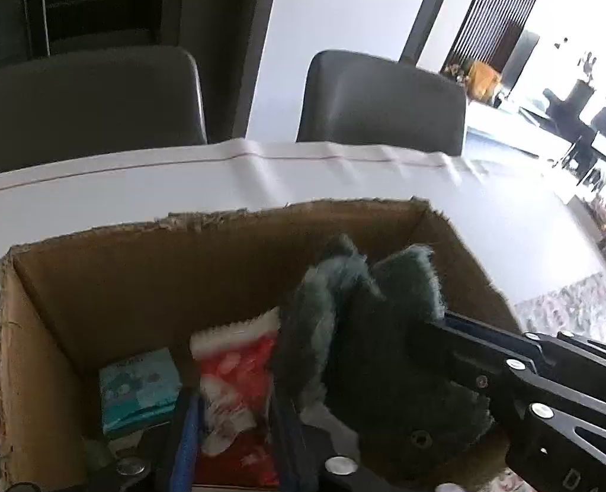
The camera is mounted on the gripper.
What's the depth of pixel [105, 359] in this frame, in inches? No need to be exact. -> 8 inches
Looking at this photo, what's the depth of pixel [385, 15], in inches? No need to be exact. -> 47 inches
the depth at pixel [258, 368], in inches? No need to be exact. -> 4 inches
